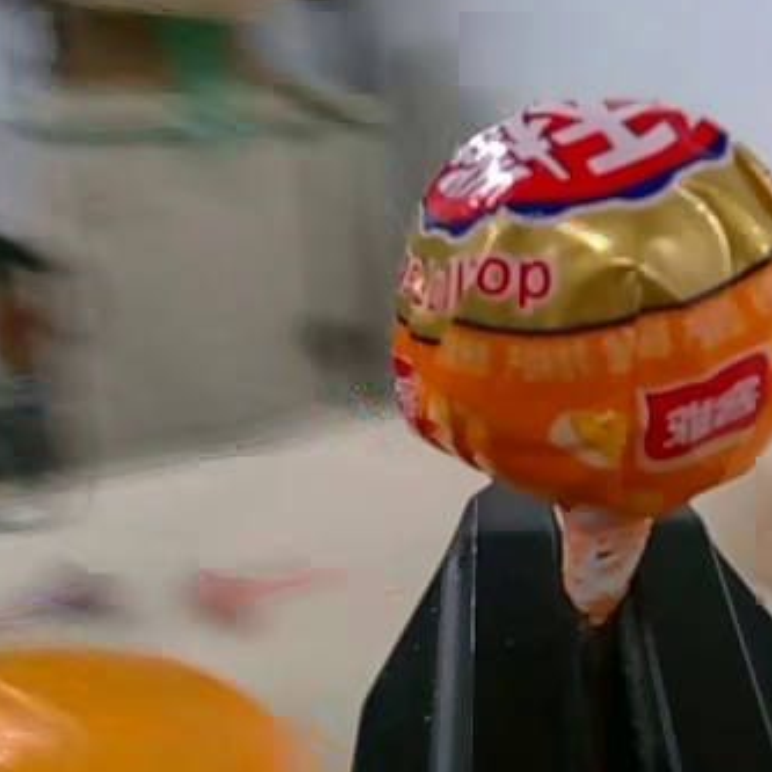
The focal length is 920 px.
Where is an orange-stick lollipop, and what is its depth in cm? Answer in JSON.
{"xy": [613, 279], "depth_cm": 5.7}
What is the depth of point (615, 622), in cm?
7.0
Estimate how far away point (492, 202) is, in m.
0.06
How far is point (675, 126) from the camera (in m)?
0.07
